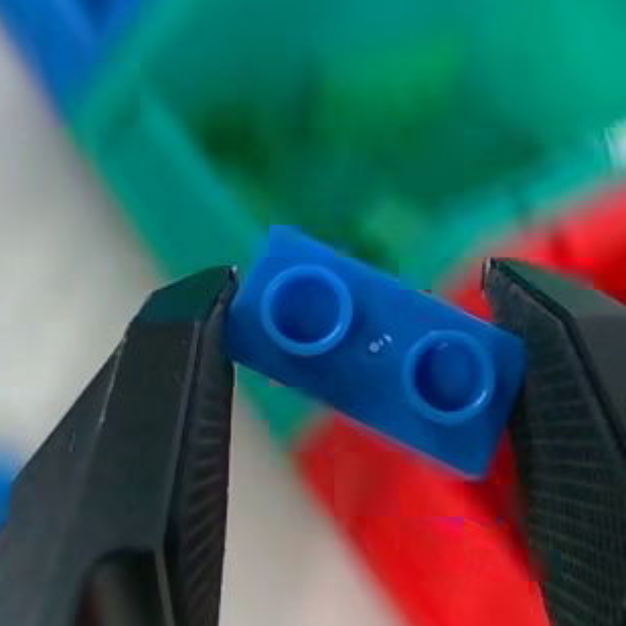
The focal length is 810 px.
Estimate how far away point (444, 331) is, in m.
0.09
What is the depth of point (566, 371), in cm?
7.3
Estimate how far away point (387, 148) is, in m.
0.28
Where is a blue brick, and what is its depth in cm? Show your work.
Pixel: (375, 373)
Endpoints: (240, 281), (510, 416)
Size in pixels = √((510 - 240)² + (416 - 281)²) = 302 px
Physical size ≈ 3.3 cm
Distance from the camera = focal length × physical size / size in pixels = 810 × 3.3 / 302 = 8.9 cm
